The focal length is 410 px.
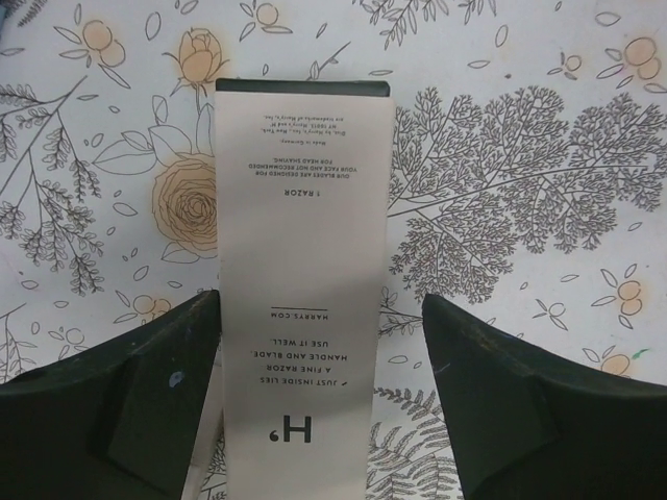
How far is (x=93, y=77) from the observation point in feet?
0.506

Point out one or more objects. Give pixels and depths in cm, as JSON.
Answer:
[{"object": "floral cloth", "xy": [521, 156], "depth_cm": 16.1}]

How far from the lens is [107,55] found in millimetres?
152

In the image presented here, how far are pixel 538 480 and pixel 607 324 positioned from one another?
138 millimetres

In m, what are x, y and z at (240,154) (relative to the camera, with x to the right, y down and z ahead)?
(-0.027, -0.032, 0.130)

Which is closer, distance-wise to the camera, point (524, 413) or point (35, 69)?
point (524, 413)

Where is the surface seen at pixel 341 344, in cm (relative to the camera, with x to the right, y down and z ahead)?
(0.6, 3.2, 14.4)

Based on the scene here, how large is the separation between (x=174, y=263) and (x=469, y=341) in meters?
0.124

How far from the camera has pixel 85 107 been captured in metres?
0.157

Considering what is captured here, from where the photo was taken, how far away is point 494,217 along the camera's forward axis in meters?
0.167

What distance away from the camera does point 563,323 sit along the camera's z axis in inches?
7.06

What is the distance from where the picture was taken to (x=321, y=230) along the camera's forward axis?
0.135 metres

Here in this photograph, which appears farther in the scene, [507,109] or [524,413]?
[507,109]

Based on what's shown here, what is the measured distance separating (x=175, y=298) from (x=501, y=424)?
0.457ft

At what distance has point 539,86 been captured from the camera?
0.154 meters

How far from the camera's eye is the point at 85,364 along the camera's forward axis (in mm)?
81

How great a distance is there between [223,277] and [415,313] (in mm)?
85

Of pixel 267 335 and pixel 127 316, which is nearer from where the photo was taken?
pixel 267 335
